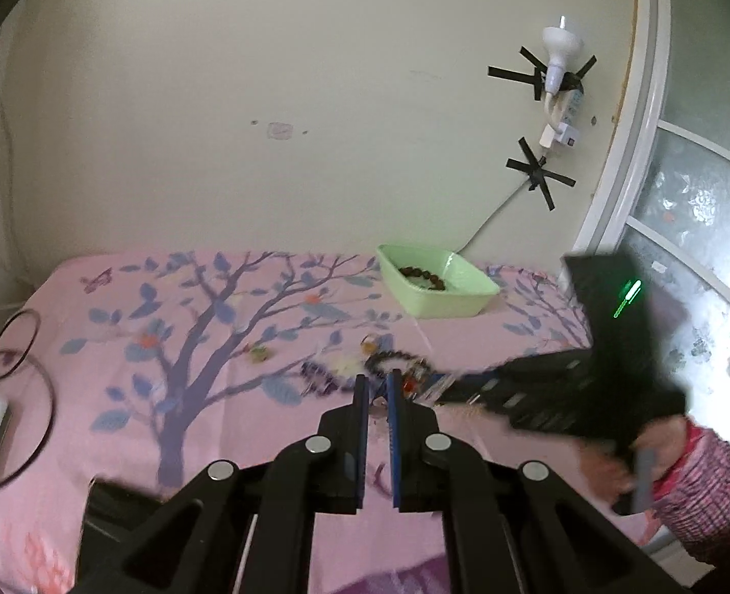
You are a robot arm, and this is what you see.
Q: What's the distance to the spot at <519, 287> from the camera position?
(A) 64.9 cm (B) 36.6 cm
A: (A) 64.9 cm
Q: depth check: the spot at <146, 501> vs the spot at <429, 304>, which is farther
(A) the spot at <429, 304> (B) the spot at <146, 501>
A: (A) the spot at <429, 304>
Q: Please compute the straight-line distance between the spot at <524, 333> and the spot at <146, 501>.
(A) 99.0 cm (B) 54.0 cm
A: (B) 54.0 cm
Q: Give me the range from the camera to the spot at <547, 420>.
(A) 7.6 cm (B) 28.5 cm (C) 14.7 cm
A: (C) 14.7 cm
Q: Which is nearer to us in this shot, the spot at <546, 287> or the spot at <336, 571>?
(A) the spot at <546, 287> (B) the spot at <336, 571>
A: (B) the spot at <336, 571>
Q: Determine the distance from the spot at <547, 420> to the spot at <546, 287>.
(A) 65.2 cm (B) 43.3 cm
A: (A) 65.2 cm
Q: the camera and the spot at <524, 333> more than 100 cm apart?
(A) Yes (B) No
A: (B) No
